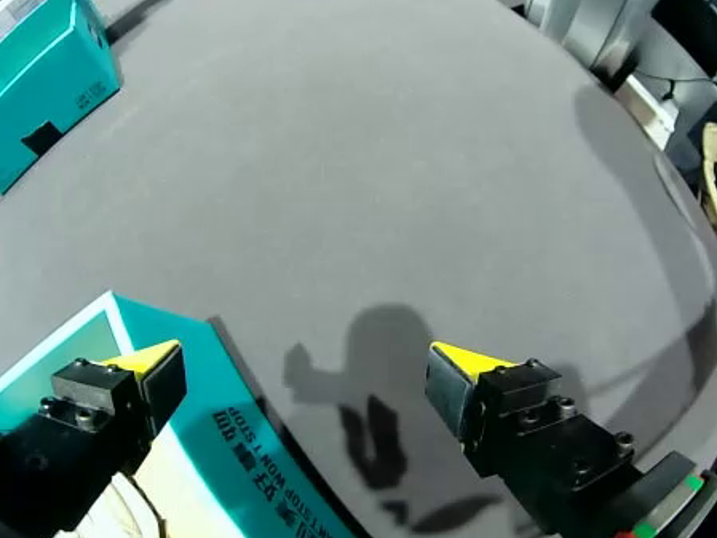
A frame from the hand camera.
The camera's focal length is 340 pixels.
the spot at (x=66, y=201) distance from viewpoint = 31.7 cm
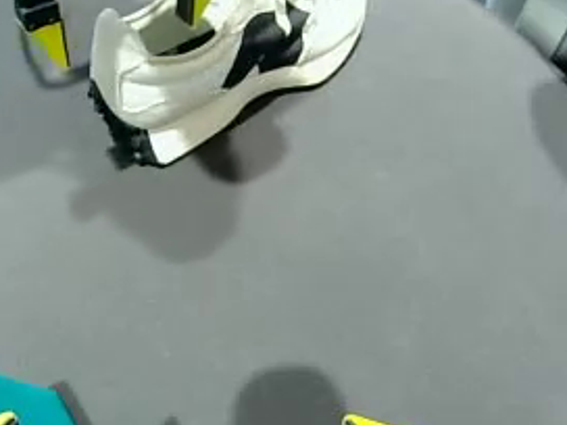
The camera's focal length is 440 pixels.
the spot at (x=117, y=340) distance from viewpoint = 27.4 cm
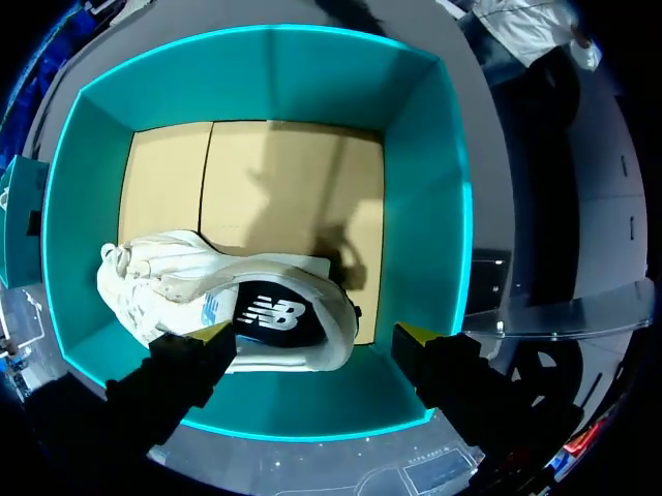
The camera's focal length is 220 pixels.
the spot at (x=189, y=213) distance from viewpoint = 21.8 cm
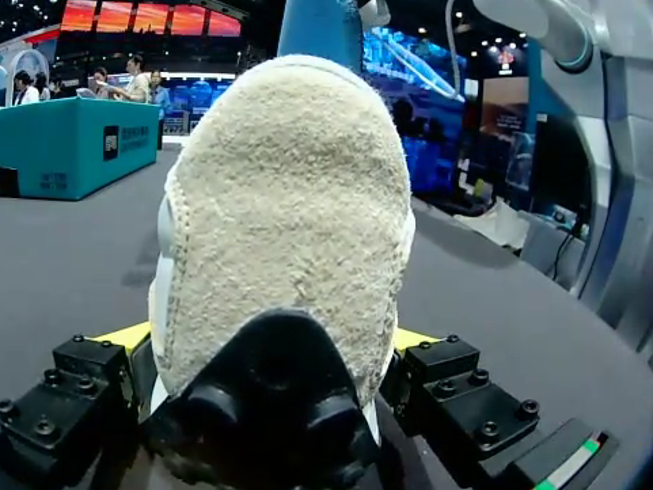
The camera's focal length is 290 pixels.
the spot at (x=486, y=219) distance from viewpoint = 192.0 cm
